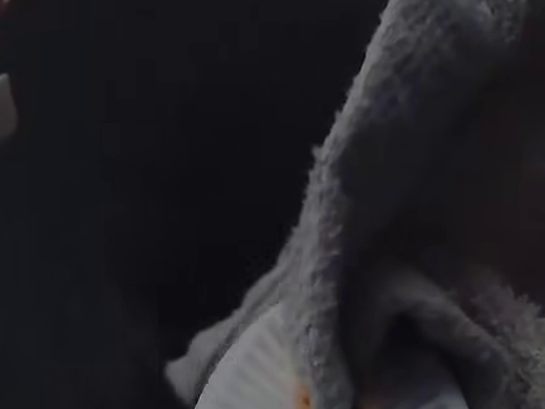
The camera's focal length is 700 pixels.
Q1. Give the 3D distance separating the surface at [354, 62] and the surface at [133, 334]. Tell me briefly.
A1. My estimate is 4.7 inches.

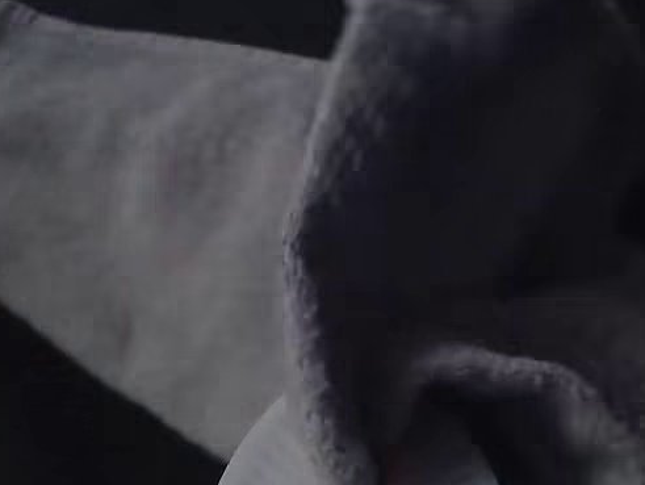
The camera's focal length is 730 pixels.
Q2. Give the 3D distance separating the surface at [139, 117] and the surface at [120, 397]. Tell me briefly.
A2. My estimate is 4.0 inches.

